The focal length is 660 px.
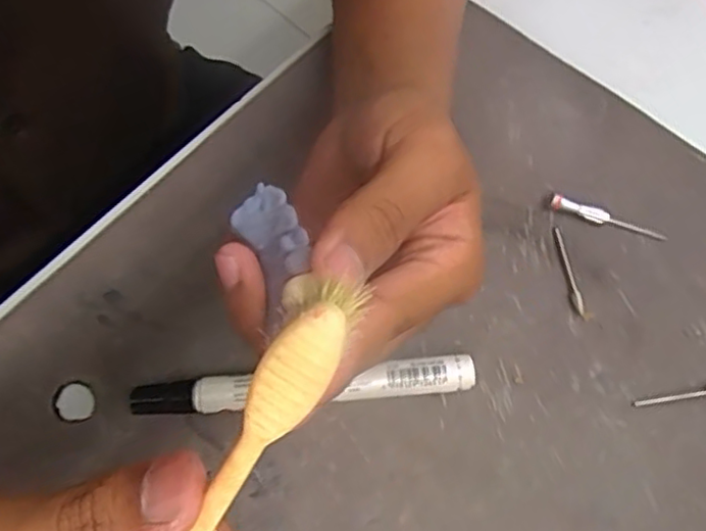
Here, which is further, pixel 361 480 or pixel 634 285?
pixel 634 285

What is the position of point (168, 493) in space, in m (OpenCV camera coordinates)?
(-0.041, 0.051, 0.146)

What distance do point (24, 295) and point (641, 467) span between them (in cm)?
28.6

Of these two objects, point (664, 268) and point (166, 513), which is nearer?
point (166, 513)

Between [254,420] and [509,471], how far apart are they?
0.608 ft

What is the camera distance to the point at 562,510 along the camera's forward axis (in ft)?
0.908

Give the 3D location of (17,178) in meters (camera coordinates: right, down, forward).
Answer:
(-0.194, -0.051, 0.381)

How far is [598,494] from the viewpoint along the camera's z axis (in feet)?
0.916

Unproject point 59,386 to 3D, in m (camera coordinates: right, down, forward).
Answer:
(-0.129, 0.053, 0.289)

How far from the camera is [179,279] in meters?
0.311

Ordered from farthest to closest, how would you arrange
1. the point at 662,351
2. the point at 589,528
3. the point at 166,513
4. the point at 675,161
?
1. the point at 675,161
2. the point at 662,351
3. the point at 589,528
4. the point at 166,513

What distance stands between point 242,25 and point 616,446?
123.4cm

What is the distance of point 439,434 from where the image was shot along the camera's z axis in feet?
0.939

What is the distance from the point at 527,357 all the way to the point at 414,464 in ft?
0.233

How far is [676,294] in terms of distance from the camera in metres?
0.314

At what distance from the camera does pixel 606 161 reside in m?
0.335

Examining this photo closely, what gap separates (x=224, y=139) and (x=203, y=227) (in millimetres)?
49

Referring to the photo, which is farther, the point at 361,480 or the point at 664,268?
the point at 664,268

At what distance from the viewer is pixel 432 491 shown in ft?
0.909

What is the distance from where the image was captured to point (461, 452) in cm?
28.4

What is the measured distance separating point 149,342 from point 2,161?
0.155m

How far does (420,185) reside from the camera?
197mm

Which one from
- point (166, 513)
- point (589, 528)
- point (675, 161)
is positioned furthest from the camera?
point (675, 161)
